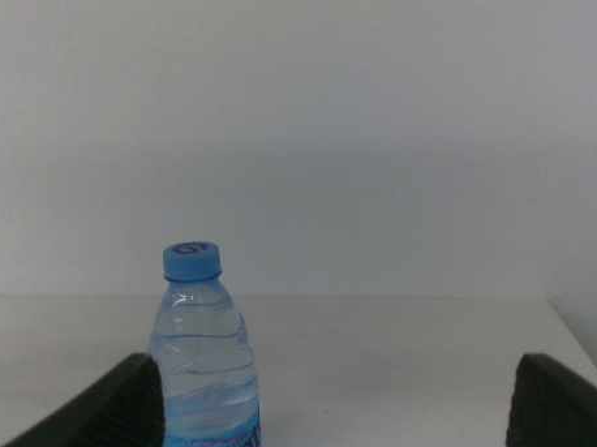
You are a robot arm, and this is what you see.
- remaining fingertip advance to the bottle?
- approx. 18.0 cm
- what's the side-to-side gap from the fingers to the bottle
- left 6.5 cm
